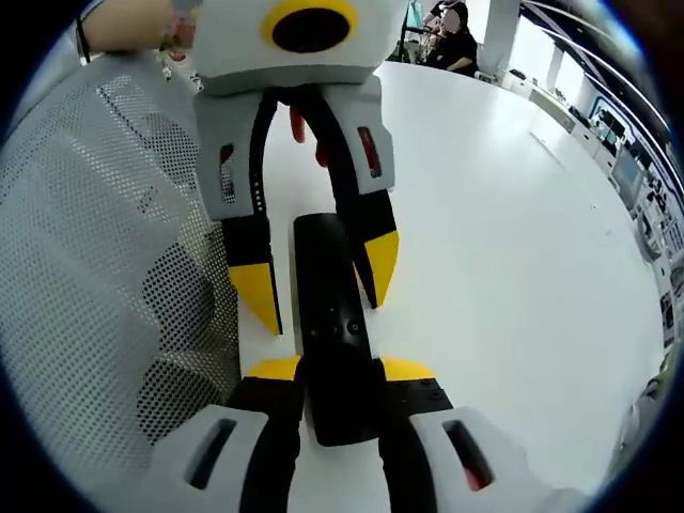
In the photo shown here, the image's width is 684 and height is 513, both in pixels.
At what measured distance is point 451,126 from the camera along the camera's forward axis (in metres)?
0.274

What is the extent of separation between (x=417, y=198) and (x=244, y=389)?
193 millimetres

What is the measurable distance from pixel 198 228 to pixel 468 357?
0.731 feet

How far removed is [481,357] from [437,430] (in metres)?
0.105

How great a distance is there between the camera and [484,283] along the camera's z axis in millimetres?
149

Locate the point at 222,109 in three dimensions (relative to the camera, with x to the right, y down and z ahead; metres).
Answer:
(-0.050, -0.063, 0.072)

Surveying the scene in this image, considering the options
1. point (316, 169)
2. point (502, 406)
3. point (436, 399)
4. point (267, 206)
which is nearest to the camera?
point (436, 399)

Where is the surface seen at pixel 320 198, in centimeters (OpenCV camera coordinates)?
(-1.6, -5.0, 19.0)

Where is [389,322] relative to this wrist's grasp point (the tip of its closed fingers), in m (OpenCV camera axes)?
(0.021, -0.013, 0.010)

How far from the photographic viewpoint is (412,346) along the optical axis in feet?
0.425

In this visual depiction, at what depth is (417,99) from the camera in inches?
12.78

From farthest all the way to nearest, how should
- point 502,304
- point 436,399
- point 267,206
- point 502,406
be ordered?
point 267,206, point 502,304, point 502,406, point 436,399

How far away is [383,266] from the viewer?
0.120 meters

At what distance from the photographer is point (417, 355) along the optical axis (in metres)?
0.127

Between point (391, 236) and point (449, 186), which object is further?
point (449, 186)

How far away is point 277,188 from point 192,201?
79 millimetres

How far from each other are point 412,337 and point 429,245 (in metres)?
0.073

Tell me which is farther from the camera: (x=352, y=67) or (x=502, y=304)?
(x=502, y=304)

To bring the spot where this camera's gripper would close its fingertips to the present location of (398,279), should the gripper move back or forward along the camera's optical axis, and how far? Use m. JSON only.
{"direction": "forward", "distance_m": 0.025}

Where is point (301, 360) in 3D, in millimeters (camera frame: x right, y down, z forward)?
(-19, 53, 104)

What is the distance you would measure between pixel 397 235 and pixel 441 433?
0.310ft

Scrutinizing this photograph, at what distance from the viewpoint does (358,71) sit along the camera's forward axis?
7.0 centimetres

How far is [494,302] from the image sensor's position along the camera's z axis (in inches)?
5.56

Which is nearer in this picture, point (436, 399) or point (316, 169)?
point (436, 399)

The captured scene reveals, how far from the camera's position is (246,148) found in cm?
8.3

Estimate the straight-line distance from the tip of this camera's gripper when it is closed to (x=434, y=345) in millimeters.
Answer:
51

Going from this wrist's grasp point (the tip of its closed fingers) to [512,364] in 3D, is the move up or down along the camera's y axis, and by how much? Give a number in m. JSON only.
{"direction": "down", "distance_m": 0.025}
